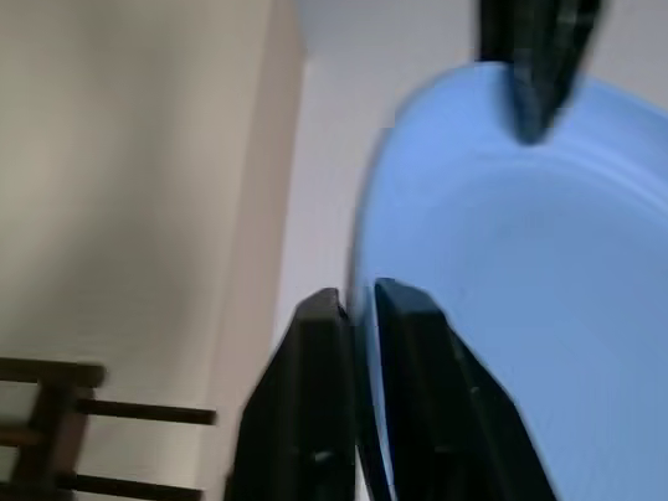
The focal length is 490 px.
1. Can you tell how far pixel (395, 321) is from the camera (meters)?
about 0.078 meters
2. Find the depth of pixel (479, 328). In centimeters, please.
about 12.3 centimeters
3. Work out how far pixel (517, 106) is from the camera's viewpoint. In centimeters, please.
about 15.9 centimeters
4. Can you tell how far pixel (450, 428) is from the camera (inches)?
about 2.5 inches
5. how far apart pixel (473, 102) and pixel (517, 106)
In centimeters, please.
about 2.0 centimeters
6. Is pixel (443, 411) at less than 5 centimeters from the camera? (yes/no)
no
